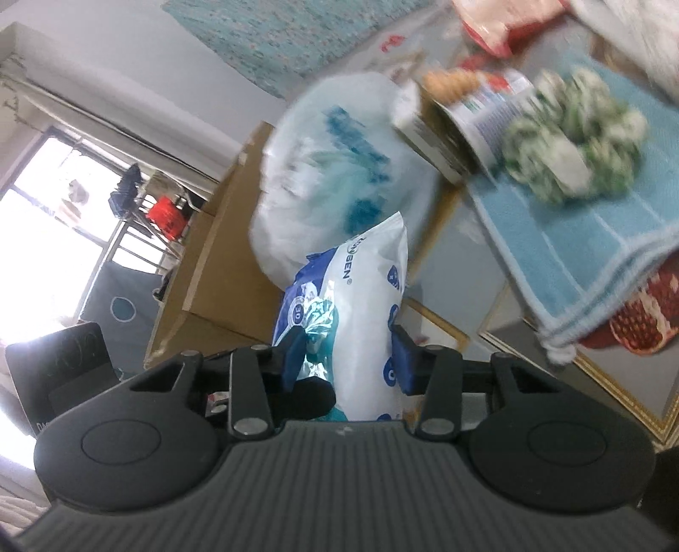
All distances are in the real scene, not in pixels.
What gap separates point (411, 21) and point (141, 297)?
2898mm

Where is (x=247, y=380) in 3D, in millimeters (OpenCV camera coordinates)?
(-25, 28, 74)

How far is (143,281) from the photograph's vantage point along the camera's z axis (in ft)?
7.967

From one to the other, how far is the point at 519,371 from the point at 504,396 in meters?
0.017

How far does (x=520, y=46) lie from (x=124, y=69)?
7.669 ft

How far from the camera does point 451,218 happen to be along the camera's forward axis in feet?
0.768

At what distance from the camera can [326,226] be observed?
0.245 meters

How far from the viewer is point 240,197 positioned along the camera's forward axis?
0.369 metres

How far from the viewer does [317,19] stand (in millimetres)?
1372

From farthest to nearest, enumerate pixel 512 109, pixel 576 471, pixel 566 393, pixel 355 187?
pixel 355 187
pixel 512 109
pixel 566 393
pixel 576 471

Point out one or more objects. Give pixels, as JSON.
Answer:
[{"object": "green scrunchie", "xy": [573, 149]}, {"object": "light blue towel", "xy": [594, 238]}]

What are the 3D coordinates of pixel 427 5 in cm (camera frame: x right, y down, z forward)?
(44.4, -143.7, 123.0)

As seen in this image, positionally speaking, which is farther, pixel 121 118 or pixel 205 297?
pixel 121 118

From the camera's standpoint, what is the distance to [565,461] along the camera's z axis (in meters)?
0.041

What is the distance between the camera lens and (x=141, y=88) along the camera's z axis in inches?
60.08

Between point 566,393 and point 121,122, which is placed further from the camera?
point 121,122

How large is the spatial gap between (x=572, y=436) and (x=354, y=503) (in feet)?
0.153

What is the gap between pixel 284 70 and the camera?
5.464 feet
